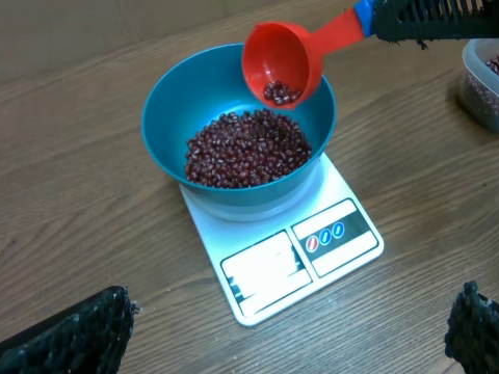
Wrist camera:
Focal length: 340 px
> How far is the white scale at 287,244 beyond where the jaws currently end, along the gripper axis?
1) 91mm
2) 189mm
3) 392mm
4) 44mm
2
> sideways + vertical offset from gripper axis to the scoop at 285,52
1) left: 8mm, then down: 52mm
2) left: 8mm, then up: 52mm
2
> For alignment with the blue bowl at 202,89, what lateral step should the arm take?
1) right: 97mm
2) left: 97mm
2
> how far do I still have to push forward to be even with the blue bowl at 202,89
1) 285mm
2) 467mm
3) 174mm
1
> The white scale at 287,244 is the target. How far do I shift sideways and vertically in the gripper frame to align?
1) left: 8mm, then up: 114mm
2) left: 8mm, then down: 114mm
2
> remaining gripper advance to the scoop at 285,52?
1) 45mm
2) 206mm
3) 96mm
2
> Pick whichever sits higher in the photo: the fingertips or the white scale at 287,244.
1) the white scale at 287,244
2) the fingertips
1
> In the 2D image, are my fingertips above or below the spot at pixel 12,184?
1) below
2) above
1
